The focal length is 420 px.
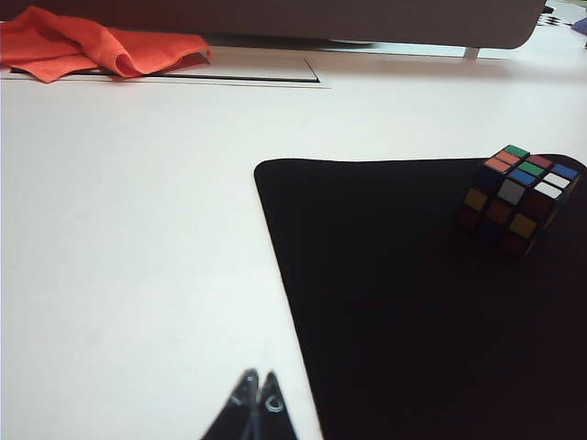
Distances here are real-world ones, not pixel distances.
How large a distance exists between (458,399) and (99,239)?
245 millimetres

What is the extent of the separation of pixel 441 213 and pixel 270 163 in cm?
15.8

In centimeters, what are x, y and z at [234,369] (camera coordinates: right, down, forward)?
(-3.6, 8.0, 22.3)

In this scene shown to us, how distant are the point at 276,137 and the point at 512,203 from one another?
0.234m

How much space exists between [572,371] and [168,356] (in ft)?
0.756

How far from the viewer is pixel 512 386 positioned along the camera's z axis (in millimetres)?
231

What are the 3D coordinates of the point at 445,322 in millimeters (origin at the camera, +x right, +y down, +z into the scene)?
(90, 63, 261)

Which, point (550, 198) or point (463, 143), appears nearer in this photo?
point (550, 198)

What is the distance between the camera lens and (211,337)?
0.777 feet

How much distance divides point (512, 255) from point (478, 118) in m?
0.275

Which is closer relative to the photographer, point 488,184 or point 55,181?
point 488,184

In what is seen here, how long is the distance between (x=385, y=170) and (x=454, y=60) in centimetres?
43.4

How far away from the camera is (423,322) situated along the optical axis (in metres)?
0.259

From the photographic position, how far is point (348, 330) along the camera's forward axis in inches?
9.75

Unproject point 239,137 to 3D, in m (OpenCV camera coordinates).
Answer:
(-0.063, -0.086, 0.424)

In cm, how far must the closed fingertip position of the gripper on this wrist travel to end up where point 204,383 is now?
13.5

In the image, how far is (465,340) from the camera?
0.824 ft

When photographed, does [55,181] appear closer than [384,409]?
No

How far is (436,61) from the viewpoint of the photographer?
0.708 meters

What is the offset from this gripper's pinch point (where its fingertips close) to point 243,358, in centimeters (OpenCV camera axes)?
(-2.2, 3.8, 13.4)

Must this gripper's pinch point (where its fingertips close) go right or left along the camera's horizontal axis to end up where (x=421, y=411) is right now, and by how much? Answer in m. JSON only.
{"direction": "right", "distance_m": 0.071}

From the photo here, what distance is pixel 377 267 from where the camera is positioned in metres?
0.293

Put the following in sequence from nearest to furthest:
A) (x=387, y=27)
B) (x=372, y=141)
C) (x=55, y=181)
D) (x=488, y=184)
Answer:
1. (x=488, y=184)
2. (x=55, y=181)
3. (x=372, y=141)
4. (x=387, y=27)

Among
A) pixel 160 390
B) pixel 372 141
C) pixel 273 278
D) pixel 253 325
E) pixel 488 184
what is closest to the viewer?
pixel 160 390

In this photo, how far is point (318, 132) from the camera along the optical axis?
452 mm

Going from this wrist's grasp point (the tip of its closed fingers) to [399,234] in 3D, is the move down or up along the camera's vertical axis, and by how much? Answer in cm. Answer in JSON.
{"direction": "up", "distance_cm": 2.8}

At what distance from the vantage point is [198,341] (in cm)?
23.4
